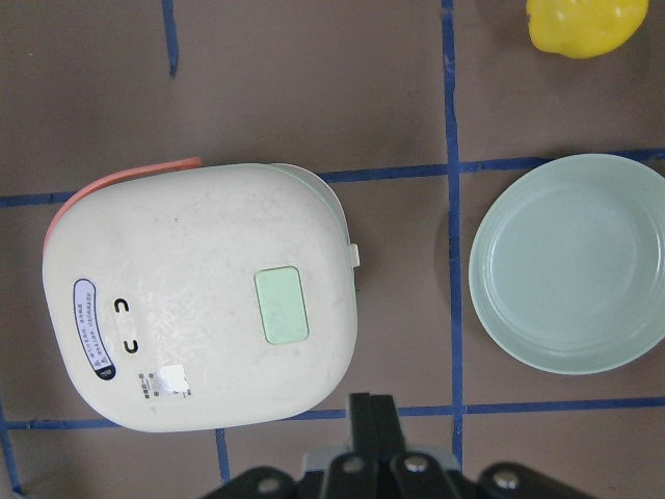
Query: Does the button near [282, 304] lie farther from the camera than the spot at pixel [490, 228]? Yes or no?
Result: No
Query: Find the depth of the spot at pixel [334, 125]. (in centimeters)
Result: 44
Query: Quick one: depth of the spot at pixel [410, 199] in centimeters?
Result: 45
Query: how far is the button near [282, 304] from the spot at pixel [334, 125] in real life
(in centimeters)
Result: 22
